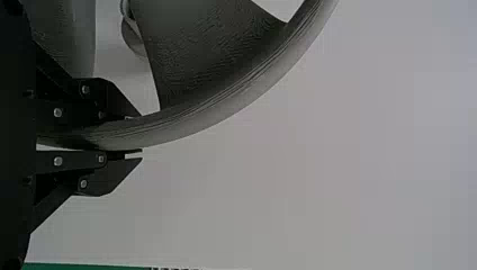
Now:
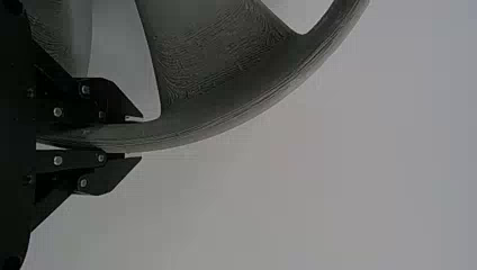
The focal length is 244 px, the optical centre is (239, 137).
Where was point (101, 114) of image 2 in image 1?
on the gripper
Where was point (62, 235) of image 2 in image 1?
[64, 248]
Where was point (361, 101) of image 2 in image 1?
[276, 164]
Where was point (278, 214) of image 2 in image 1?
[221, 238]
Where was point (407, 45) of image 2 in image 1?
[302, 133]
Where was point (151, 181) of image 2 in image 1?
[136, 210]
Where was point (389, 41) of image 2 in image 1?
[292, 129]
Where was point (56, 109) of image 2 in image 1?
on the gripper
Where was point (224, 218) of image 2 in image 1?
[183, 240]
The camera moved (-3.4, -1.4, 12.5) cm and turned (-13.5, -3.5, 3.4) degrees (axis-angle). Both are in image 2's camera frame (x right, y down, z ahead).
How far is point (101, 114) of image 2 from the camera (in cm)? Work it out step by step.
Match in image 1: it moves with the camera, so can't triangulate
Depth by eye ~ 12.1 cm
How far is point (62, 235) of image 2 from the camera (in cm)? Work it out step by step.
Match in image 1: (64, 248)
Lens distortion: small
Corrected for the turn = (64, 248) rotated by (13.5, 3.5, -3.4) degrees = (102, 190)
Disparity in y = 190 - 235 = -45 px
Pixels from centre = 190 - 137 = 53 px
Depth = (focal length * move down - pixels from centre * move ahead) / disparity = (244 * (-1.4) - 53 * 12.5) / (-45) = (-341.6 - 662.5) / (-45) = -1004.1 / (-45) = 22.3 cm
